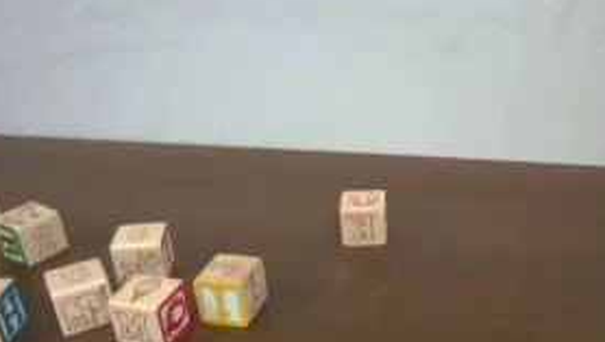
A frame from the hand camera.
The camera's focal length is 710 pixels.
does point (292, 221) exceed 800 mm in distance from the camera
no
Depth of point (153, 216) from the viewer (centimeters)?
Close to 57.0 cm.
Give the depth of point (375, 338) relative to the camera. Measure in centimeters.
Around 40.0 cm.
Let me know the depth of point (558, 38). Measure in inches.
Looks like 21.9 in.
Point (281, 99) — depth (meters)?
Somewhere near 0.656 m.
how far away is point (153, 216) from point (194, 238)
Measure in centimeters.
Just about 5.5 cm.
